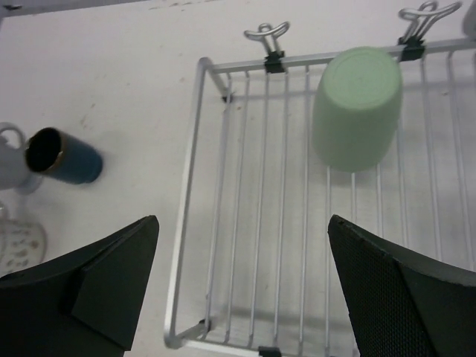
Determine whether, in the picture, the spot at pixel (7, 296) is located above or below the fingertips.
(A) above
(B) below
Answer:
(B)
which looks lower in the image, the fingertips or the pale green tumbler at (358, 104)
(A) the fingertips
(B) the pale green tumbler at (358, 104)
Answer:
(A)
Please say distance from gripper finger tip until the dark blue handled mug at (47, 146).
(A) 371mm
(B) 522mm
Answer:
(A)
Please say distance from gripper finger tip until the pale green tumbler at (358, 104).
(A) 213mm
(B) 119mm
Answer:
(B)
